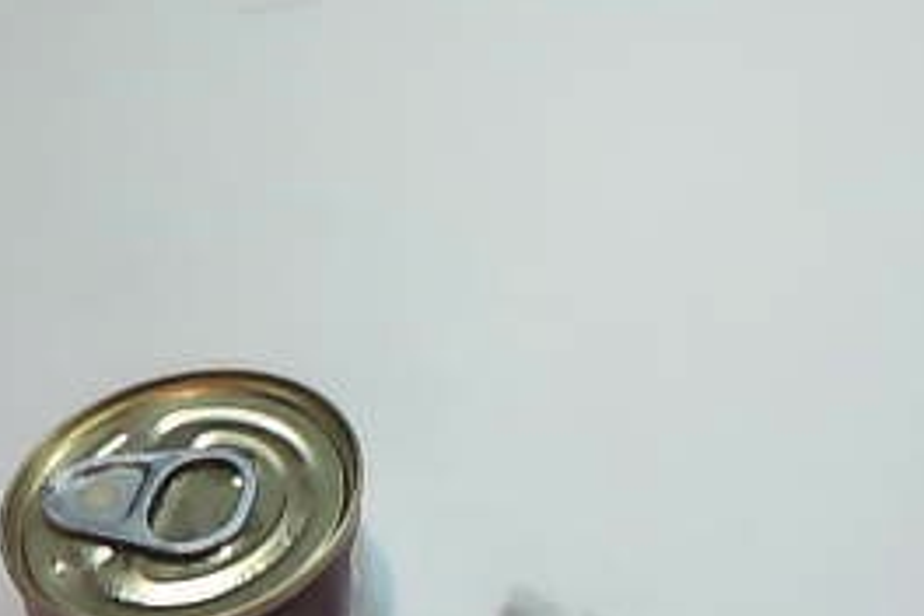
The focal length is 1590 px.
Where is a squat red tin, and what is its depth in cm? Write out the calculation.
Location: (187, 519)
Edge pixels: (12, 577), (351, 577)
Apparent size = 351 - 12 = 339 px
True size ≈ 4.9 cm
Distance = focal length · true size / apparent size = 1590 · 4.9 / 339 = 23.0 cm
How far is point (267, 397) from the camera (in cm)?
26.6
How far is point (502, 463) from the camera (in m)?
0.302
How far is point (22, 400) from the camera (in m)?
0.316
